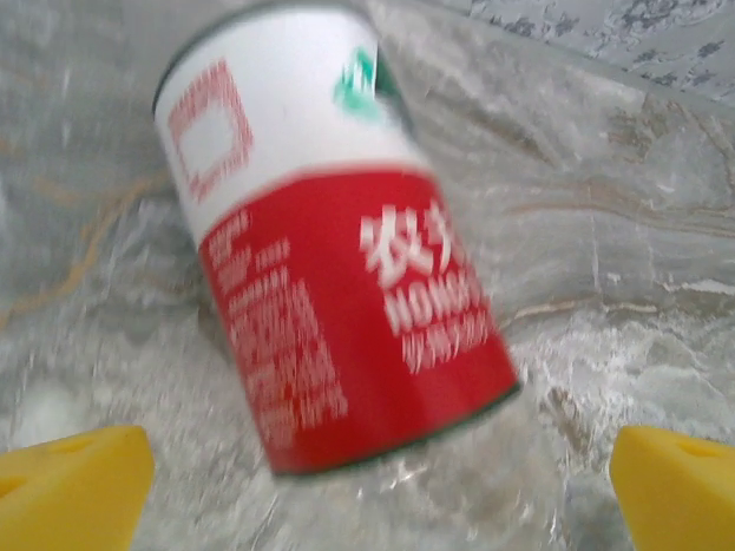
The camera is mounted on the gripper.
Say which is more distant from the camera: point (362, 100) or point (470, 188).
Answer: point (470, 188)
Distance from camera to point (421, 460): does it exceed 20 centimetres? (yes/no)
Answer: no
Let me know the depth of point (99, 169). No need to be exact. Don't use digits.
Answer: fourteen centimetres
the depth at point (176, 517)? No need to be exact. Don't use digits.
Answer: thirteen centimetres
Tell me how far into the scene point (602, 433) sits, measured from the camera. No need to be exact. Don't use digits.
Answer: nineteen centimetres
Can you estimate how far point (421, 460) is from point (99, 169)? No need to be exact. Don't use digits.
Answer: fourteen centimetres
How far is point (176, 517) to point (470, 188)? No need to be exact. Don't use digits.
Answer: fifteen centimetres
Checking: how far is point (81, 24) from my camera right now? No need to be exact. Don't use digits.
Answer: fourteen centimetres
